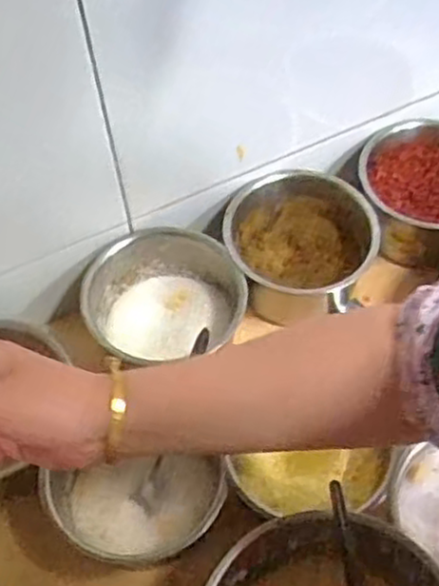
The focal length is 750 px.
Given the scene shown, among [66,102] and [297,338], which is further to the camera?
[66,102]

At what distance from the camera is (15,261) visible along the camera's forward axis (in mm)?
637

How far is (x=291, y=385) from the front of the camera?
1.413 feet

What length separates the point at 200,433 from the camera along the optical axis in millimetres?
443

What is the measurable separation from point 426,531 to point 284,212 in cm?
33.3

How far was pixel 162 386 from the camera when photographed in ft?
1.433

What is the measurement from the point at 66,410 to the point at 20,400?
2.6 cm

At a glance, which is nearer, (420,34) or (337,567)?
(337,567)

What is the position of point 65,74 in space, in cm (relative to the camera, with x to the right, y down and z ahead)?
(-10.7, -15.1, 54.4)

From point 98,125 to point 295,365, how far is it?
270mm

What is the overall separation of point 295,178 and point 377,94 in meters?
0.292

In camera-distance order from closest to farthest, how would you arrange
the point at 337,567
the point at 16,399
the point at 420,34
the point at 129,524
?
the point at 16,399 < the point at 337,567 < the point at 129,524 < the point at 420,34

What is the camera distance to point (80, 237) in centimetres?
64.9

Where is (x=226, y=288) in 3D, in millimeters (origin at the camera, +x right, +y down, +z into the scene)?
(7, -4, 699)

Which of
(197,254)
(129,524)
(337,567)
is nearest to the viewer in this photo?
(337,567)

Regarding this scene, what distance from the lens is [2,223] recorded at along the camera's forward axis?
0.609m

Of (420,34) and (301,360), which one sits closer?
(301,360)

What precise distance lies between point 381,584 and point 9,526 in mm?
292

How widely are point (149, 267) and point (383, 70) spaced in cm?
41.0

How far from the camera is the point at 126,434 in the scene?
0.441 meters

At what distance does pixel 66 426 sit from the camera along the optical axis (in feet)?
1.411

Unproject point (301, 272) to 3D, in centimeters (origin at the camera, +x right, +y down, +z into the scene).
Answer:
(8.3, -2.0, 75.5)

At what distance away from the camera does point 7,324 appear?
619mm
